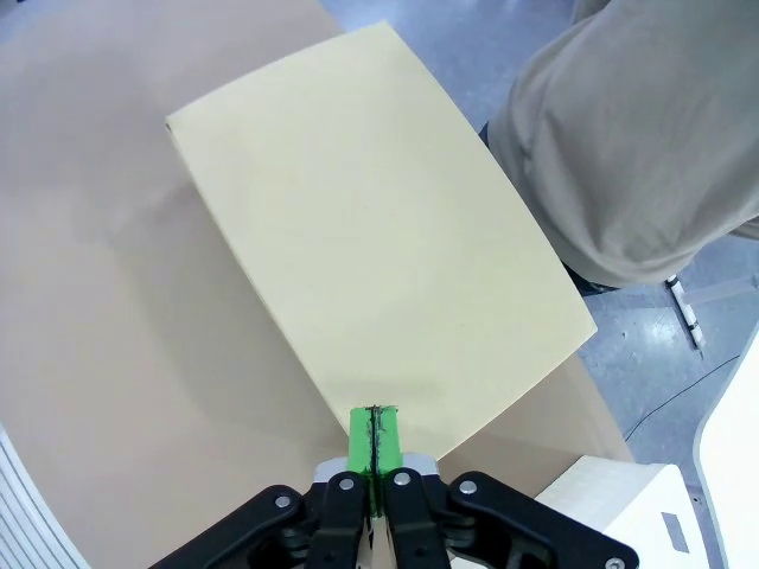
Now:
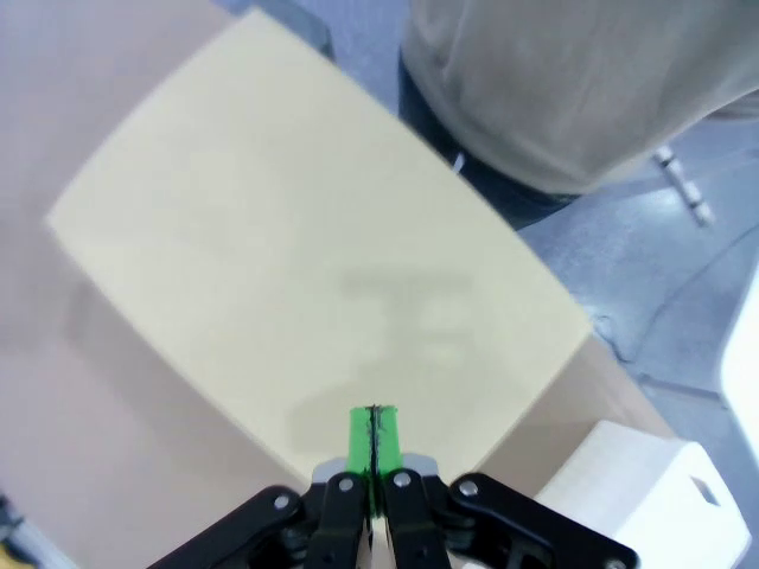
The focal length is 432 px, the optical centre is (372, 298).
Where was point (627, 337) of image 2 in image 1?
hidden
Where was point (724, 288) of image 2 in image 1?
[704, 410]
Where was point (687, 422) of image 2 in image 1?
hidden
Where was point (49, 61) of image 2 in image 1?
out of view
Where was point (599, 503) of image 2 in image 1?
[579, 514]
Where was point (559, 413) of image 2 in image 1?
[548, 433]
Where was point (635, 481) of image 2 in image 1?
[614, 497]
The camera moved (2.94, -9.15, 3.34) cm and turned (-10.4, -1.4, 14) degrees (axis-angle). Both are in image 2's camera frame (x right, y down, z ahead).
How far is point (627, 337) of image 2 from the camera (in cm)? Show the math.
Same point in image 1: hidden, so can't triangulate
Depth ≈ 129.4 cm
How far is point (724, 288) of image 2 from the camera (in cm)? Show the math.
Same point in image 1: (704, 410)
Lens distortion: too large to triangulate
Depth ≈ 126.4 cm
